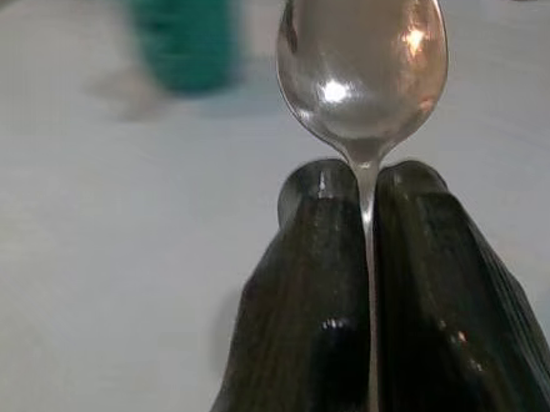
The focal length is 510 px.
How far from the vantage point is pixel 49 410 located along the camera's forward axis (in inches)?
6.71

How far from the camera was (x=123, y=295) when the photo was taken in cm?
20.8

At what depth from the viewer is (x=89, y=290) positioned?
0.211 metres

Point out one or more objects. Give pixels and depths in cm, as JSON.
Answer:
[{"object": "silver spoon", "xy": [361, 35], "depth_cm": 11.2}]

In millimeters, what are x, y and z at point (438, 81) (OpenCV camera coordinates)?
(37, -29, 113)

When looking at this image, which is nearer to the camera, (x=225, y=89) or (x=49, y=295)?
(x=49, y=295)

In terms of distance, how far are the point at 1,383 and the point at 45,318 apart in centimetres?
2.7

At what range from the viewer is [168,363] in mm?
183

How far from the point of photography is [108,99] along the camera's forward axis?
1.171 feet

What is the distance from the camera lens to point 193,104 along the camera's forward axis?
0.346 metres

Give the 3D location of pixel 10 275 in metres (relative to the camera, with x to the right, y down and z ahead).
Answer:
(-0.108, 0.028, 0.220)

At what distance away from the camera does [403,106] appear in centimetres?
11.1

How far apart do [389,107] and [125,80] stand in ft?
1.026

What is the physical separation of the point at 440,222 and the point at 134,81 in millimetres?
348

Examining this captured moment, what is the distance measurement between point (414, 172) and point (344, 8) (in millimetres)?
46

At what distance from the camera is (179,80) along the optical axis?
34.7cm

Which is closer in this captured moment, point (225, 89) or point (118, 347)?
point (118, 347)

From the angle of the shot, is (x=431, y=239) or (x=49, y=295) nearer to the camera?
(x=431, y=239)
